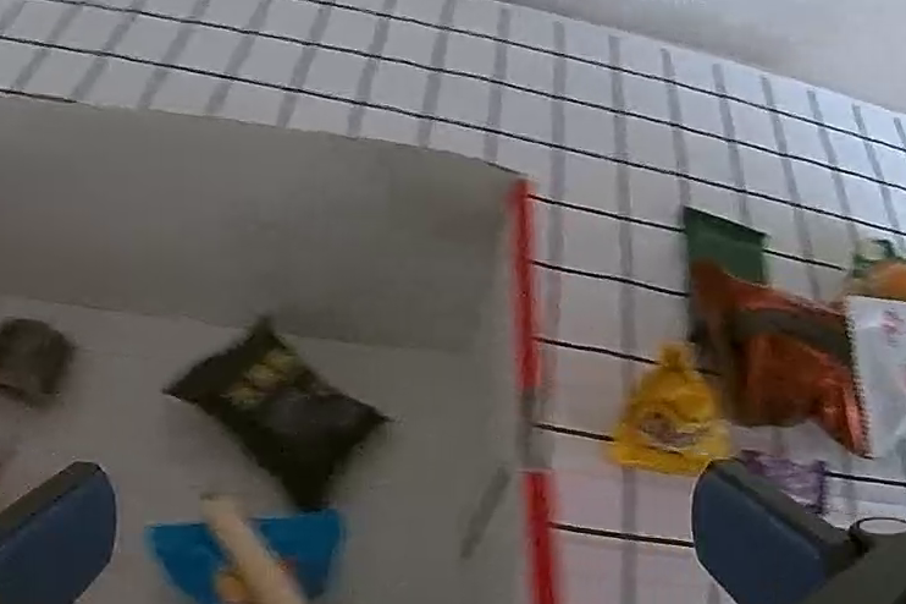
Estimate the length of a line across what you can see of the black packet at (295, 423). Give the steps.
Physical span: about 6.6 cm
Endpoints: (212, 354), (348, 467)
Apparent span = sqrt((348 - 212)^2 + (467 - 354)^2) = 177 px
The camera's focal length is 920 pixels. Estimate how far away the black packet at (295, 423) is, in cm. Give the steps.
Distance from the camera = focal length * physical span / apparent span = 920 * 6.6 / 177 = 34.3 cm
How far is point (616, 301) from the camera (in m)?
0.438
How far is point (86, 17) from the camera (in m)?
0.525
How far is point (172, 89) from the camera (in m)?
0.492
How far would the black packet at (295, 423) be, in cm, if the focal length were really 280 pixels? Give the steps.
Distance from the camera = focal length * physical span / apparent span = 280 * 6.6 / 177 = 10.4 cm
